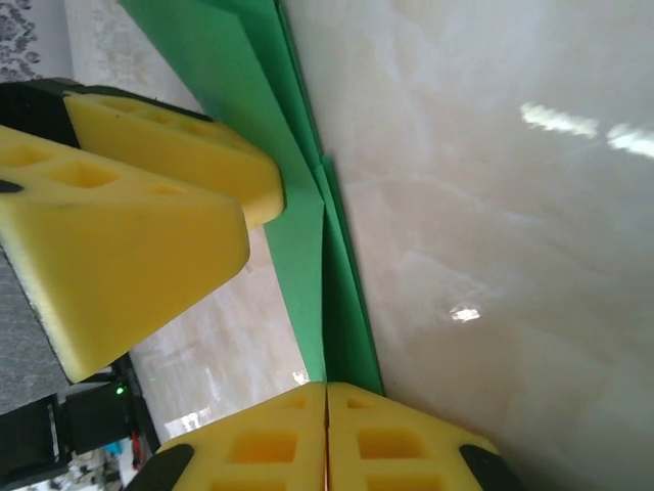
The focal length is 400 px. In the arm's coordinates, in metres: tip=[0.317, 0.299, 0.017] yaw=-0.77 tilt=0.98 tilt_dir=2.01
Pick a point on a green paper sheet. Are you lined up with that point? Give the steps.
Green paper sheet: pixel (230, 48)
Going straight down, the gripper lands at: (351, 393)
Gap right in the picture ≈ -0.026 m
Gap up in the picture ≈ 0.082 m
Picture right, in the arm's axes = (cos(yaw), sin(yaw)) = (cos(-0.77), sin(-0.77)) = (0.718, -0.696)
Picture up, in the arm's axes = (-sin(yaw), cos(yaw)) = (0.696, 0.718)
Move = gap right × picture right + gap up × picture up = -0.026 × (0.718, -0.696) + 0.082 × (0.696, 0.718) = (0.038, 0.077) m
Target = tip + move = (0.317, 0.299) + (0.038, 0.077) = (0.355, 0.376) m
Length of the move = √(0.038² + 0.077²) = 0.086 m
Lined up (within 0.02 m)? 0.086 ≥ 0.02, so no
